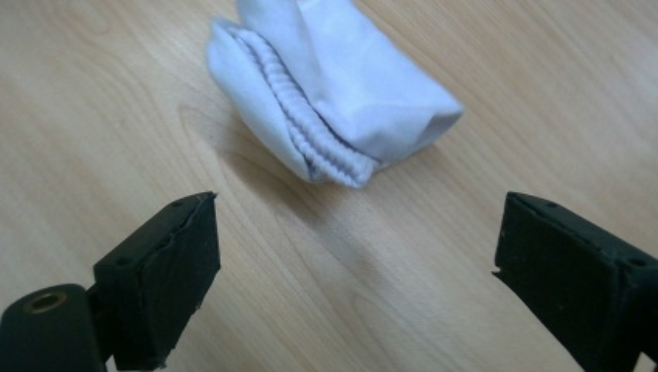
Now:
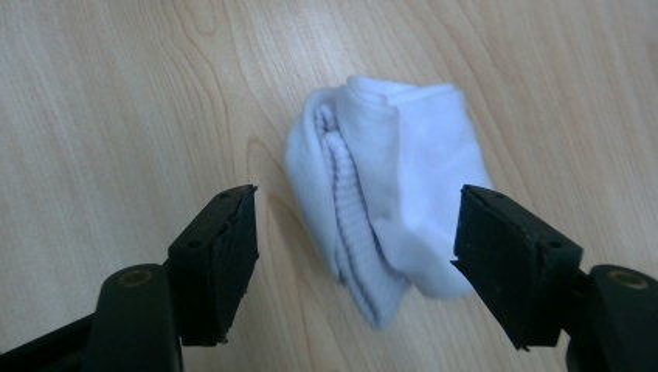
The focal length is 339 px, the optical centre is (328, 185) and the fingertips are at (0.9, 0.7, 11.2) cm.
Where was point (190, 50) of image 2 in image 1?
[90, 51]
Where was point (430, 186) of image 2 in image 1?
[358, 74]
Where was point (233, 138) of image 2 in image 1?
[163, 113]
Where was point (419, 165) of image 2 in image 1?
[338, 54]
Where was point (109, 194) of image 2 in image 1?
[49, 206]
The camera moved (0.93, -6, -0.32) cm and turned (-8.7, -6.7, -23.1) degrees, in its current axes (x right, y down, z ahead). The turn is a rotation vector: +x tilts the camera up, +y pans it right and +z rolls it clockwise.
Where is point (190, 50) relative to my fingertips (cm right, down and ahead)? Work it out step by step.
In image 1: (90, 51)
Lens distortion: small
Without the rotation = (90, 51) rotated by (8.7, 6.7, 23.1) degrees = (207, -81)
Disparity in y = -81 - 50 = -131 px
Pixels from centre = -81 - 185 = -266 px
Depth = (focal length * move down - pixels from centre * move ahead) / disparity = (339 * (-6) - (-266) * (-0.32)) / (-131) = (-2034 - 85.12) / (-131) = -2119.12 / (-131) = 16.2 cm
Right of the camera = (x - centre x) * depth / focal length = (190 - 328) * 16.2 / 339 = -6.6 cm
Down from the camera = (y - centre y) * depth / focal length = (50 - 185) * 16.2 / 339 = -6.5 cm
Offset = (right, down, depth) - fingertips = (-6.6, -6.5, 16.2) - (0.9, 0.7, 11.2) = (-7.5, -7.2, 5.0) cm
Between the fingers? no
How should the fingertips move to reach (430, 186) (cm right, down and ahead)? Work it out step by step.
In image 1: (358, 74)
Lens distortion: small
Without the rotation = (358, 74) rotated by (8.7, 6.7, 23.1) degrees = (457, 43)
Disparity in y = 43 - 186 = -143 px
Pixels from centre = 43 - 185 = -142 px
Depth = (focal length * move down - pixels from centre * move ahead) / disparity = (339 * (-6) - (-142) * (-0.32)) / (-143) = (-2034 - 45.44) / (-143) = -2079.44 / (-143) = 14.5 cm
Right of the camera = (x - centre x) * depth / focal length = (430 - 328) * 14.5 / 339 = 4.4 cm
Down from the camera = (y - centre y) * depth / focal length = (186 - 185) * 14.5 / 339 = 0.0 cm
Offset = (right, down, depth) - fingertips = (4.4, 0.0, 14.5) - (0.9, 0.7, 11.2) = (3.5, -0.7, 3.3) cm
Between the fingers? no
